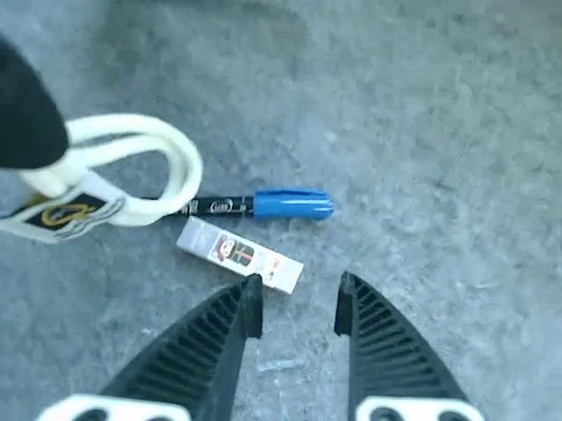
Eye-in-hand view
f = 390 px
1. In the actual world, the marker at (255, 206) is how far from the eraser at (239, 256)? No need to be exact. Answer in a sentence.
It's about 3 centimeters.
2. Distance of the marker at (255, 206) from the lens? No need to be exact. Tell me briefly.
Around 20 centimeters.
3. Compared with the spot at (165, 380), is the eraser at (239, 256) closer to the camera?
no
4. What is the depth value of the spot at (92, 354)? No need to be exact. Answer in a sentence.
It's roughly 19 centimeters from the lens.
5. Compare the depth of the spot at (105, 403) and the spot at (243, 300). Which is farther? Tell me briefly.
Probably the spot at (243, 300).
